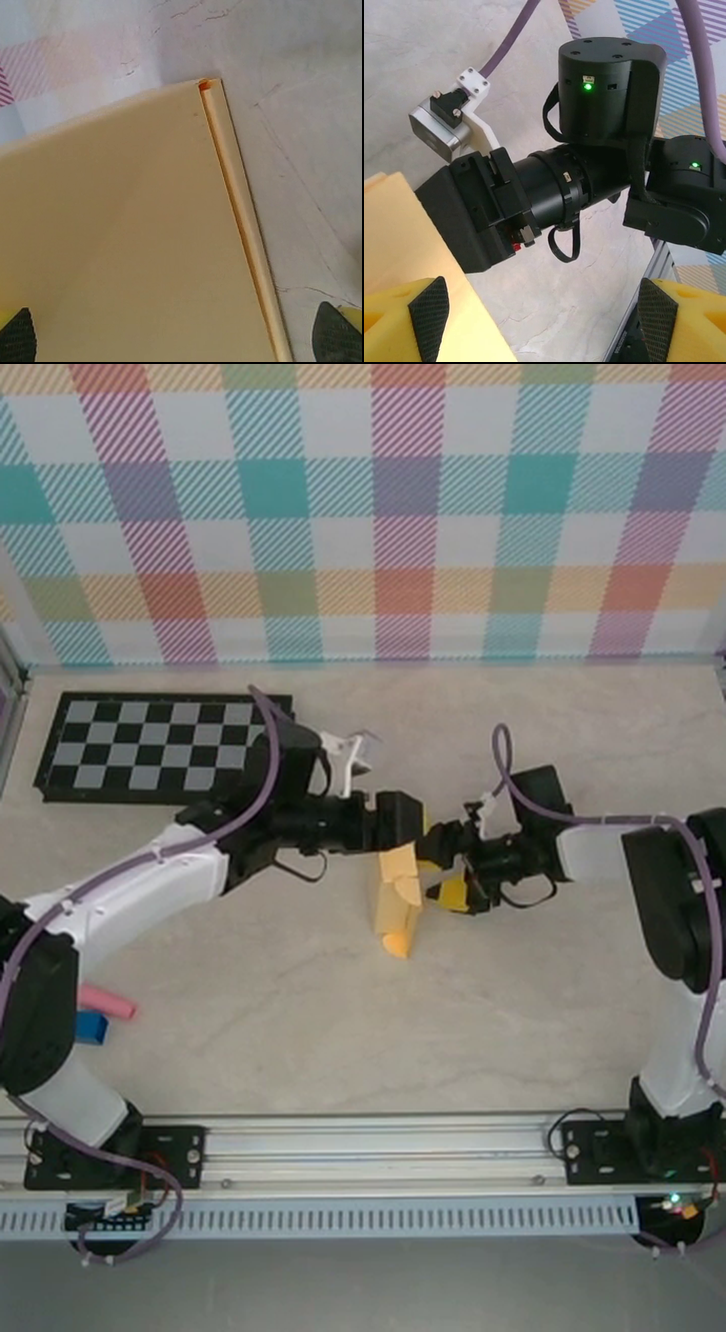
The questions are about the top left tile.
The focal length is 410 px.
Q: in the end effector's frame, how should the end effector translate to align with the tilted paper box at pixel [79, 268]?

24 millimetres to the left, then 4 millimetres up

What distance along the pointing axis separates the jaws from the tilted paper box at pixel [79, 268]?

17 millimetres

